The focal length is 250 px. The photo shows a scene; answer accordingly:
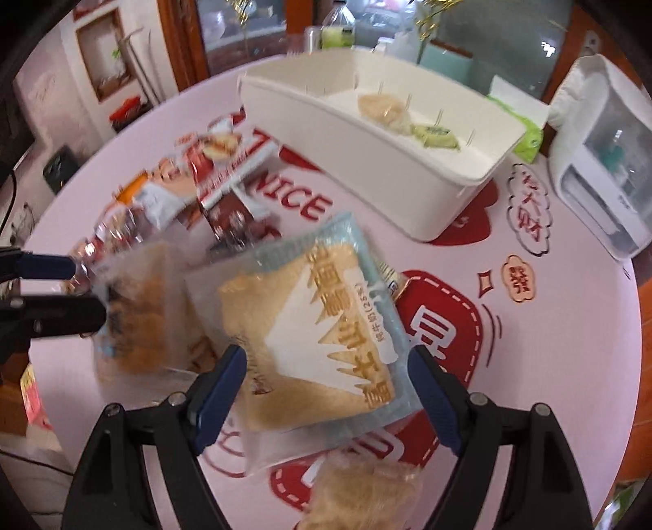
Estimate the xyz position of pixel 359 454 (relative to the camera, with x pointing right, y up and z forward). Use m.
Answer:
(0.022, -0.116, 0.135)

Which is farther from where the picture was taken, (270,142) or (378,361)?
(270,142)

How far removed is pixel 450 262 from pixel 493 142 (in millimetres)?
223

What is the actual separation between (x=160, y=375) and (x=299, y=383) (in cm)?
8.2

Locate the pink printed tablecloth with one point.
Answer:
(550, 346)

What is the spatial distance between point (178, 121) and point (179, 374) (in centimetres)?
43.5

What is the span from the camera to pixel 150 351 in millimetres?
111

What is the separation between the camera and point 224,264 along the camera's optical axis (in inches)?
6.32

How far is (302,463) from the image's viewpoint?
5.20 inches

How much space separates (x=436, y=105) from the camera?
28.0cm

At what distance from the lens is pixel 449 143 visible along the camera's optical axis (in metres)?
0.27

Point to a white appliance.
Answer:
(604,163)

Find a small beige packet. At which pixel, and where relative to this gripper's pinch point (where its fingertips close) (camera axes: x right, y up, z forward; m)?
(359,488), offset (0.017, -0.079, -0.027)

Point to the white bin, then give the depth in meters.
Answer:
[366,134], 0.156 meters

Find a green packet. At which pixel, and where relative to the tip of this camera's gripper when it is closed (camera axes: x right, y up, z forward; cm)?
(437, 136), offset (14.5, 22.7, 13.8)

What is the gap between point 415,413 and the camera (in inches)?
5.80

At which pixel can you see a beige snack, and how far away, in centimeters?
(383, 107), 27.1 centimeters

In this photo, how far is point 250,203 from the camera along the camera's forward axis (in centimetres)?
20.0

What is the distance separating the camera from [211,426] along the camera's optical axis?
6.7cm

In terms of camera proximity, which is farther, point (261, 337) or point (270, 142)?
point (270, 142)

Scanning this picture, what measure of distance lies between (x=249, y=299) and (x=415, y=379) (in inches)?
4.02

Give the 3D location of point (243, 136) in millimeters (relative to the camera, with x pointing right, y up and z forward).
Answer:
(-83, 144, 208)
